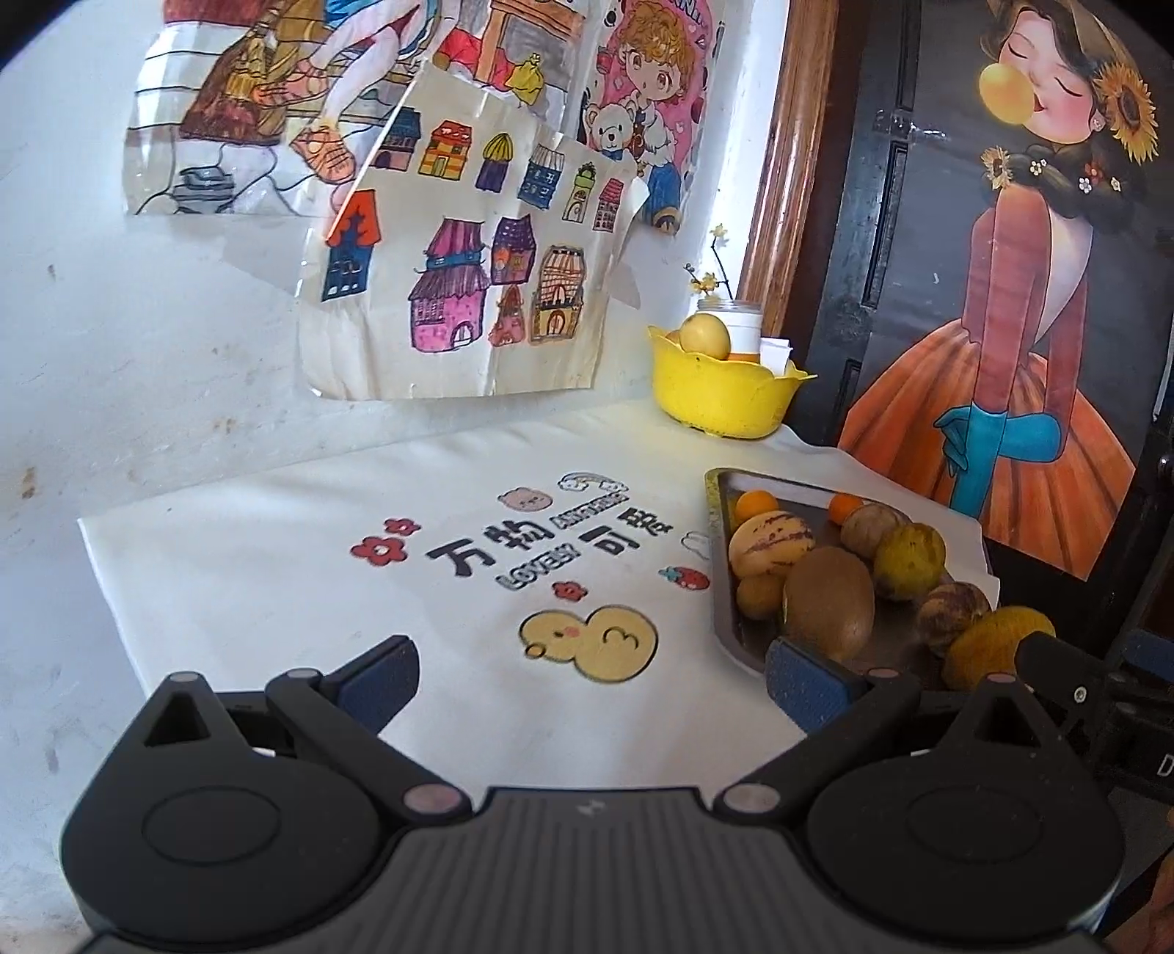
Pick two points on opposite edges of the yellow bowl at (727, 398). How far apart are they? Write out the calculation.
Actual span ≈ 16.9 cm
Edges: (652, 372), (787, 407)
Apparent span = √((787 − 652)² + (407 − 372)²) = 139 px
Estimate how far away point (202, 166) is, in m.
0.208
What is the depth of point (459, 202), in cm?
37.3
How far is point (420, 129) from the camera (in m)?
0.305
